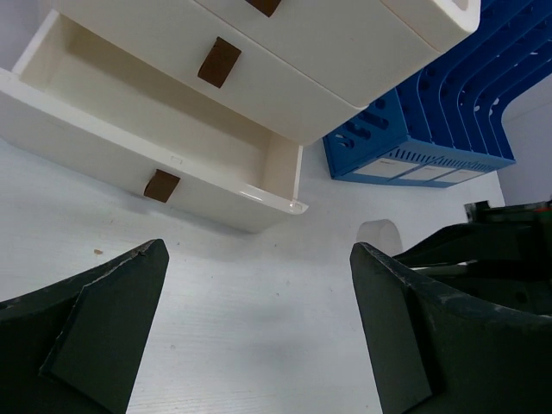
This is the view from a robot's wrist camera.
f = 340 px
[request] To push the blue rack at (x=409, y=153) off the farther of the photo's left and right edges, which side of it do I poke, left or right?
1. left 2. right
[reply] 2. right
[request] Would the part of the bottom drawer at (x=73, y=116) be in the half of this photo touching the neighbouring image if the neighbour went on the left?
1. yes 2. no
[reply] 1. yes
